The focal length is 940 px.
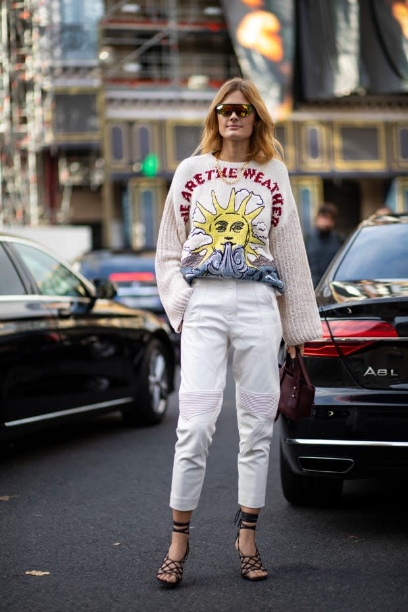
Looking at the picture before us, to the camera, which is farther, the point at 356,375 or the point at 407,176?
the point at 407,176

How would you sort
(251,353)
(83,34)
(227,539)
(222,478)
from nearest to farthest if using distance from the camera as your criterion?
(251,353), (227,539), (222,478), (83,34)

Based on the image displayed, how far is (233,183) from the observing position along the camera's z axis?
12.0ft

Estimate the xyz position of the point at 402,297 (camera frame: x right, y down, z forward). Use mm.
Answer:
(868, -39, 4125)

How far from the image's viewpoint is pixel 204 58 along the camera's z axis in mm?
36406

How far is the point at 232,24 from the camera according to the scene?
31734 millimetres

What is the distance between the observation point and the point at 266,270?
3.61 metres

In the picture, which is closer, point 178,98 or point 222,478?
point 222,478

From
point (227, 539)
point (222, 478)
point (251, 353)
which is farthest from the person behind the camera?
point (222, 478)

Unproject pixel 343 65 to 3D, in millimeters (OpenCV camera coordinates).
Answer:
(4706, -8133, 31875)

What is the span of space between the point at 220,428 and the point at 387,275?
3.11 metres

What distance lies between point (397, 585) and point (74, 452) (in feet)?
11.0

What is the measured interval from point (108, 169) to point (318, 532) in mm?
29344

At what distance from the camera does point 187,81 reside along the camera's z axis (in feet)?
119

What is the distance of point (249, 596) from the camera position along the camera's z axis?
345 cm

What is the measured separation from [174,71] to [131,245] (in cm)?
671

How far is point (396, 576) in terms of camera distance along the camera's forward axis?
144 inches

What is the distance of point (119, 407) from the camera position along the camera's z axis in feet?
23.3

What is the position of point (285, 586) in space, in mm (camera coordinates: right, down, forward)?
(310, 1061, 3572)

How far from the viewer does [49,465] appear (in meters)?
6.05

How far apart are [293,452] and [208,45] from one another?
34.2 metres

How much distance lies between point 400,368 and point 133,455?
2.73 meters

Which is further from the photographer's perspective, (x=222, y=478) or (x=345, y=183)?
(x=345, y=183)
